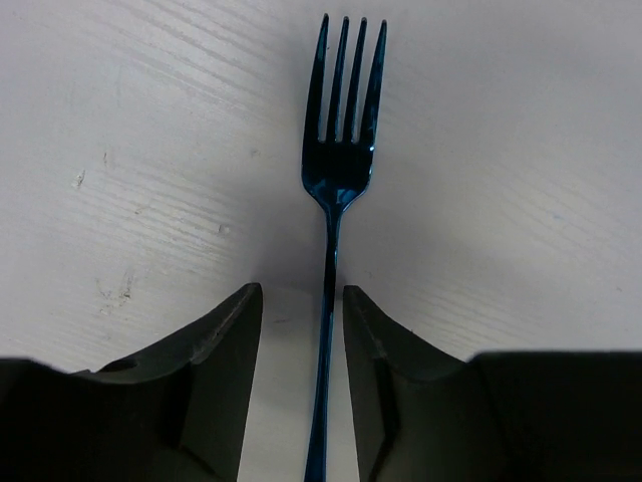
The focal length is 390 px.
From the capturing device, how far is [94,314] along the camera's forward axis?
152 mm

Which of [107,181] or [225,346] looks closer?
[225,346]

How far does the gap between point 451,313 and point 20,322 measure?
17.1cm

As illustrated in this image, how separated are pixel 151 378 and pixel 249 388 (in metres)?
0.070

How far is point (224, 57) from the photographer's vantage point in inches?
4.73

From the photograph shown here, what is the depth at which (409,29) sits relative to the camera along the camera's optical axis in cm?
11.9

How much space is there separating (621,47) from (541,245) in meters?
0.068

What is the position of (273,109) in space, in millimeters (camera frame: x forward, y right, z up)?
(126, -14, 44)

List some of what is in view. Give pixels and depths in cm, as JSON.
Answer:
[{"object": "blue fork", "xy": [341, 171], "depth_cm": 13.1}]

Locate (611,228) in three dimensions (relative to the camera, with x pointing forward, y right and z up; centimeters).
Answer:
(14.6, 11.1, 0.7)

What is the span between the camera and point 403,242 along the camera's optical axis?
14.5 centimetres

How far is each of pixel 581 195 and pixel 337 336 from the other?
10.5cm

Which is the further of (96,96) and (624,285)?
(624,285)

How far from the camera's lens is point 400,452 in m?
0.062

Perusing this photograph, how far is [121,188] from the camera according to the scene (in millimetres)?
134

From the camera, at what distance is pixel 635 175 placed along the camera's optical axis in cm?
13.9

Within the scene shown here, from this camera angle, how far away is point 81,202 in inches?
5.32
